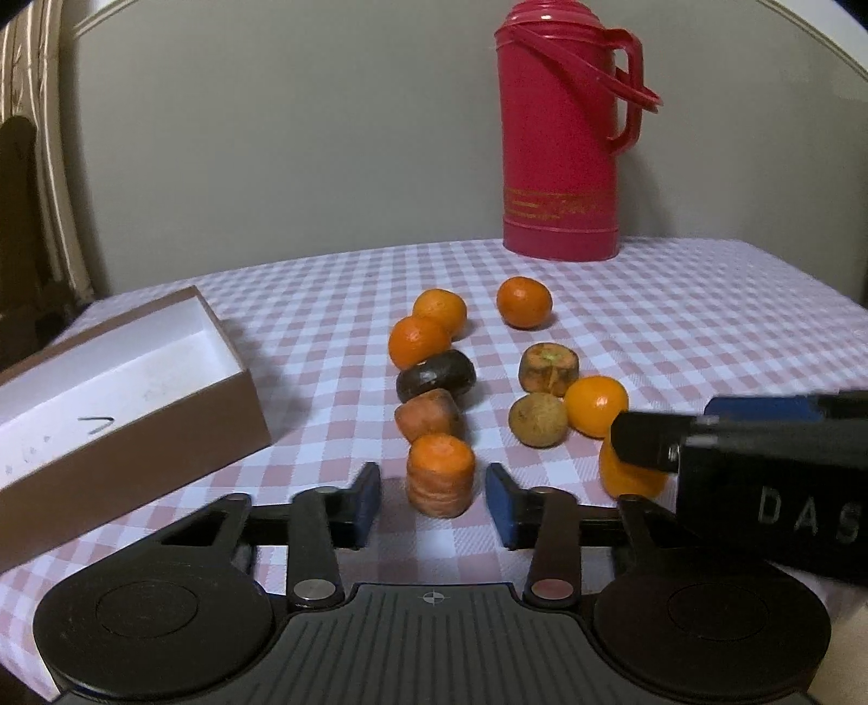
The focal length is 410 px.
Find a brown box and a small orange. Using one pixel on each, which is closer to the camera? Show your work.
Brown box: pixel (146, 402), depth ≈ 24.2 cm
Small orange: pixel (522, 299), depth ≈ 28.1 cm
Depths: 24.2 < 28.1
Closer to the camera: brown box
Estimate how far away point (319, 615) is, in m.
0.054
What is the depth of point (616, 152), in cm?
37.8
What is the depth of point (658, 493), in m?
0.146
